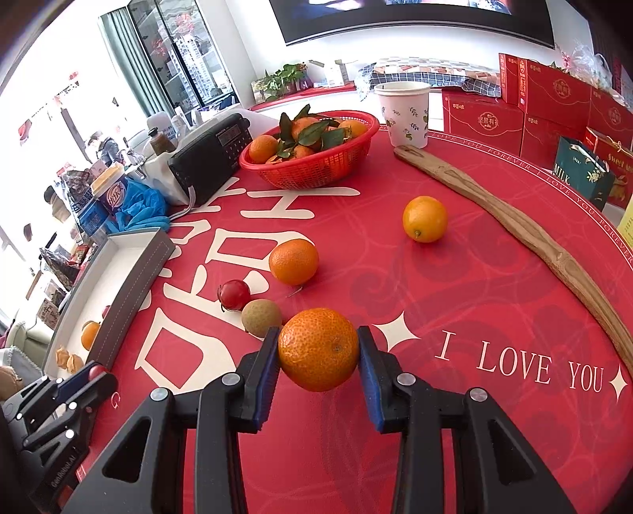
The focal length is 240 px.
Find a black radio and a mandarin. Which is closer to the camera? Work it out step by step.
Black radio: at (210, 156), depth ≈ 30.5 cm
Mandarin: at (319, 349), depth ≈ 9.3 cm
Depths: 9.3 < 30.5
Closer to the camera: mandarin
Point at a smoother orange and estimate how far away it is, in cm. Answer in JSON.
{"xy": [424, 218], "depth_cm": 15.3}
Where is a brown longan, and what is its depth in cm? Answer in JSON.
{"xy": [261, 317], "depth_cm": 14.9}
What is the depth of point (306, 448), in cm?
10.8
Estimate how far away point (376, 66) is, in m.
1.011
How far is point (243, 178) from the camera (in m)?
0.336
